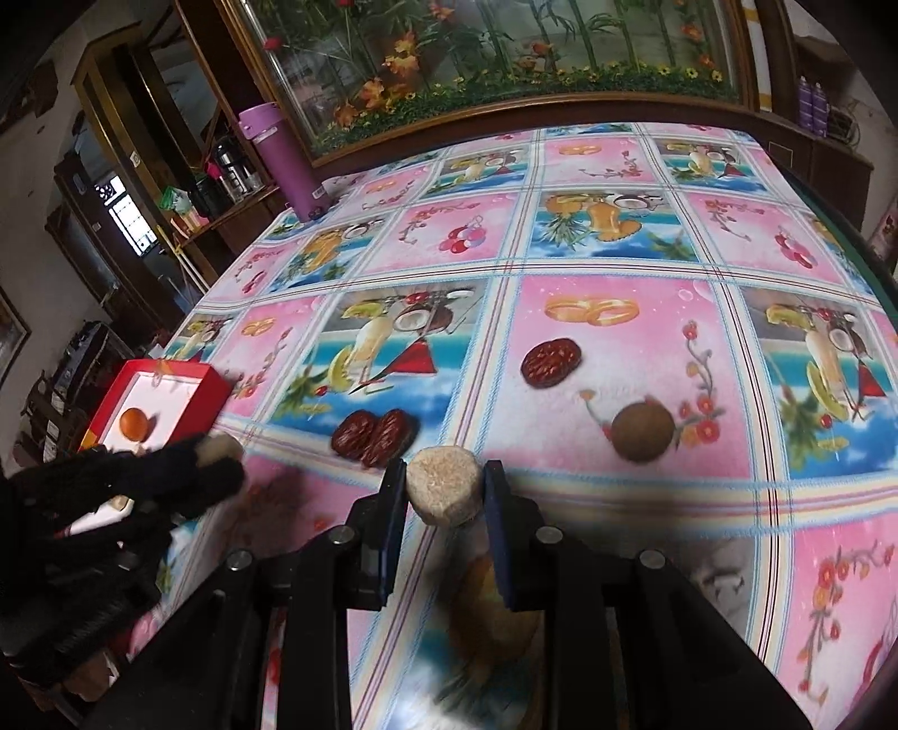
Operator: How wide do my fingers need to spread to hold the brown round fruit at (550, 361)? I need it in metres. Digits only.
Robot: 0.020
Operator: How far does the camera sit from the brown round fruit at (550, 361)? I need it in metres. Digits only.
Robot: 0.145
